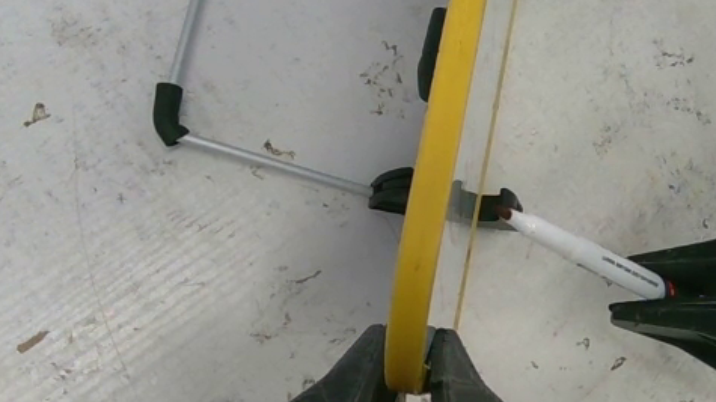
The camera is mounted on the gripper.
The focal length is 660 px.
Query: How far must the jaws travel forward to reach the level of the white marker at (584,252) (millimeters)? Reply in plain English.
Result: The approach depth from the fingertips to the white marker at (584,252) is about 67mm.
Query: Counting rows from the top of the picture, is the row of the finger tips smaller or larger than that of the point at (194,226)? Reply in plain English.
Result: The row number is larger for the finger tips.
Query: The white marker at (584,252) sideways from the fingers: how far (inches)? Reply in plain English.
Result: The TCP must translate sideways to align with the white marker at (584,252), by 2.2in right.
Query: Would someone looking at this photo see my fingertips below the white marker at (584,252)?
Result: Yes.
